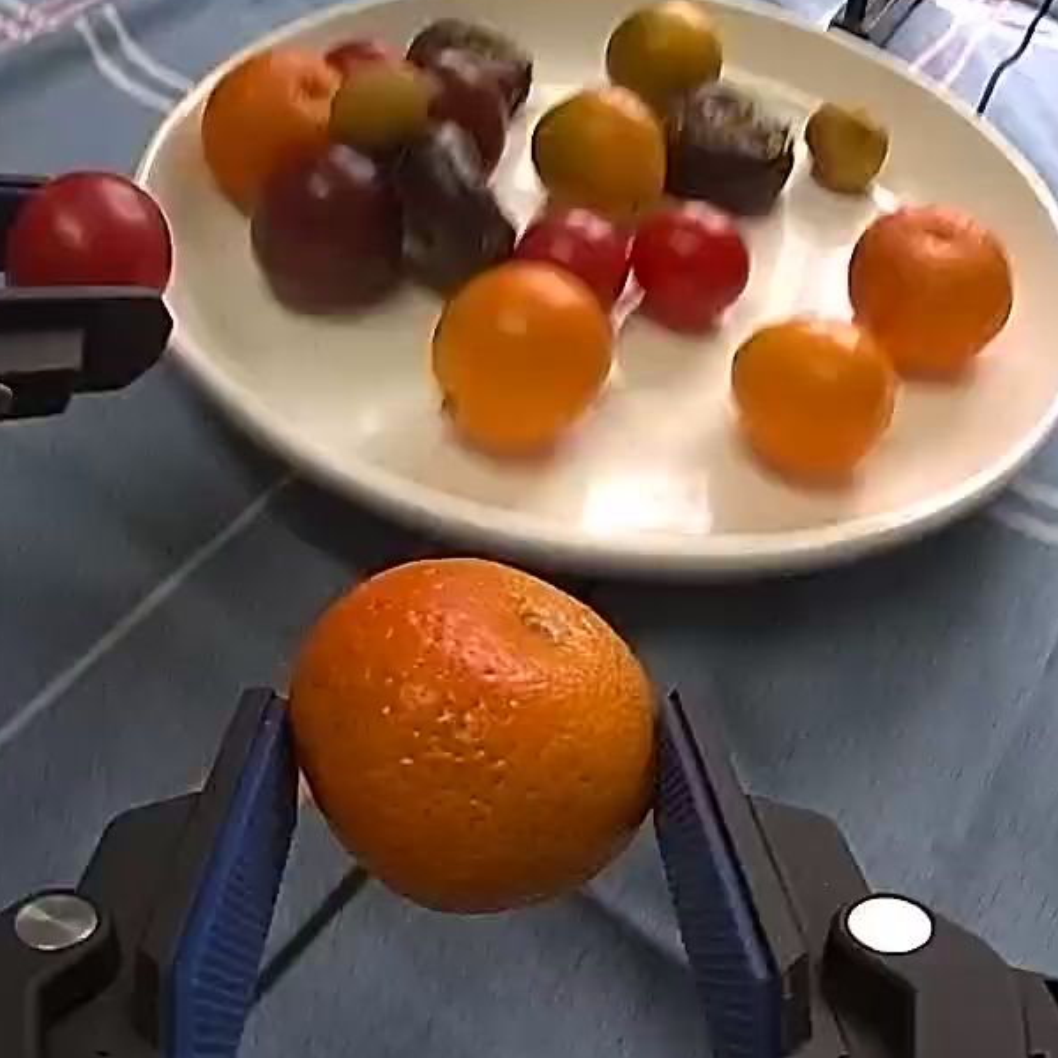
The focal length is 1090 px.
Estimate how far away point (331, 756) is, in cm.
11.3
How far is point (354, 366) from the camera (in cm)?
26.2
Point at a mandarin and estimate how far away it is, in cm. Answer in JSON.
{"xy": [476, 730], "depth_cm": 10.9}
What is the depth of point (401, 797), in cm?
10.8
